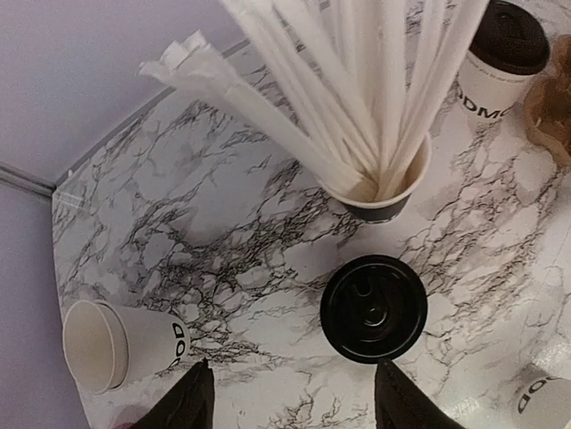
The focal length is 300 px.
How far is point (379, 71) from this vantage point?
162 mm

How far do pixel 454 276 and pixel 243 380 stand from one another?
242 millimetres

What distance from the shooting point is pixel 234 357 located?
30.1 cm

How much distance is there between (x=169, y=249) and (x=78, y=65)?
12.90 inches

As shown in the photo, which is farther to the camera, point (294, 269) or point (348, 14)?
point (294, 269)

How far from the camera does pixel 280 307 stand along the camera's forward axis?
0.984ft

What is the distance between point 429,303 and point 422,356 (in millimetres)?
51

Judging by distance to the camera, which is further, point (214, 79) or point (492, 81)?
point (492, 81)

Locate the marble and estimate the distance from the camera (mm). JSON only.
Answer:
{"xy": [294, 407], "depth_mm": 269}

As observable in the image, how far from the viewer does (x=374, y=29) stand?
139 mm

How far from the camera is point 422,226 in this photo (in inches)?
10.91

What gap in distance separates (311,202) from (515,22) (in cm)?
27.2

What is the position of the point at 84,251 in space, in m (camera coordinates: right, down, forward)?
(-0.341, 0.051, 0.416)

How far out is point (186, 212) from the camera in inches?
14.35

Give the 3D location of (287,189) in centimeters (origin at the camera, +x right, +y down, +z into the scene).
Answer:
(-0.4, -3.5, 33.0)

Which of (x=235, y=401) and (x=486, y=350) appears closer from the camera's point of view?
(x=486, y=350)

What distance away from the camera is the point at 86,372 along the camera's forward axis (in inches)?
8.13

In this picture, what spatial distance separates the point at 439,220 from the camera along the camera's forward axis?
0.274m
